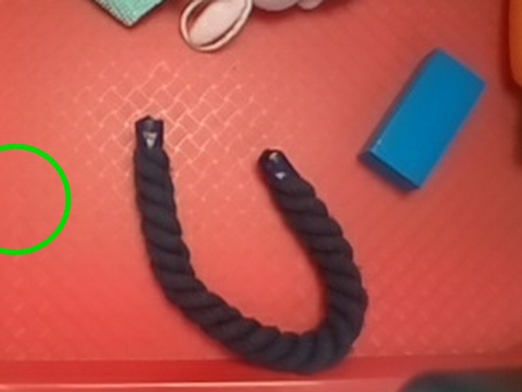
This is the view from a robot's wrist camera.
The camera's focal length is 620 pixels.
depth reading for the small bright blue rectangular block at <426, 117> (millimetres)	295
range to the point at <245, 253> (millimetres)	288
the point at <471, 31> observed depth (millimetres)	323
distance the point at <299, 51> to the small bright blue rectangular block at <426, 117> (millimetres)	66
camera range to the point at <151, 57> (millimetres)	293
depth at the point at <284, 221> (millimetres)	293
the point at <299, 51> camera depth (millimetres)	306
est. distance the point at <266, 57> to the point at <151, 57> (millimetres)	54
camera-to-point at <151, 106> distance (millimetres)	290
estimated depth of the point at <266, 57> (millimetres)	302
